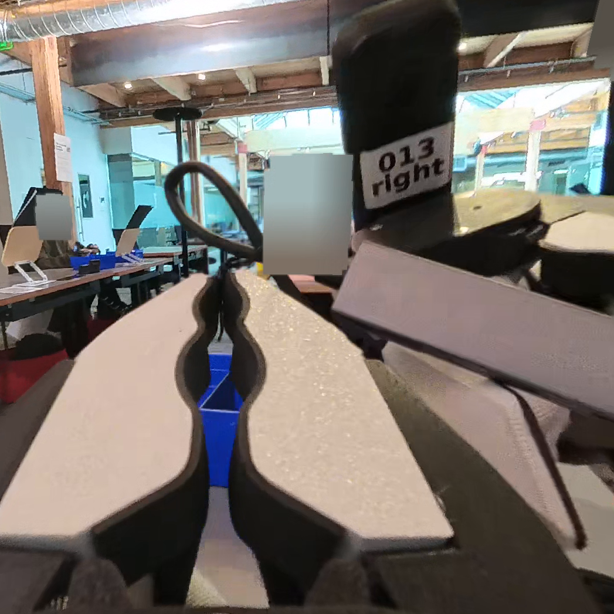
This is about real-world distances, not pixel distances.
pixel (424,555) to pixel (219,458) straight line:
0.49 m.
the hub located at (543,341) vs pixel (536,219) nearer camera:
The hub located at (543,341).
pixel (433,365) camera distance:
0.13 m.
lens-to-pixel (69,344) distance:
3.20 m.
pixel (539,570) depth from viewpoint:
0.07 m.
